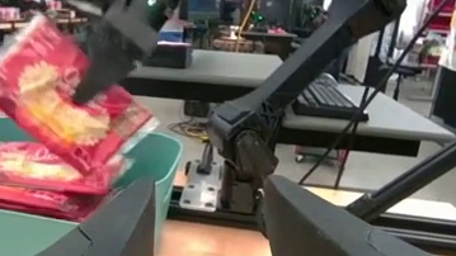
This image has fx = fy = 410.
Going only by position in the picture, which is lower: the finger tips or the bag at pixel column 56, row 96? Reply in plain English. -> In the picture, the finger tips appear lower than the bag at pixel column 56, row 96.
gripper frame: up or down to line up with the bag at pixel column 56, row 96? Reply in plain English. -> You'd move down.
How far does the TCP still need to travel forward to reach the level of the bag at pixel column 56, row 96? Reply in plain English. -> Around 304 mm forward.
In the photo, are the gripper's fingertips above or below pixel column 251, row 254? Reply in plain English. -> The gripper's fingertips appear above pixel column 251, row 254 in the photo.
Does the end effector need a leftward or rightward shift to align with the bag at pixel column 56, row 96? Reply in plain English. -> Left, judging by the image.
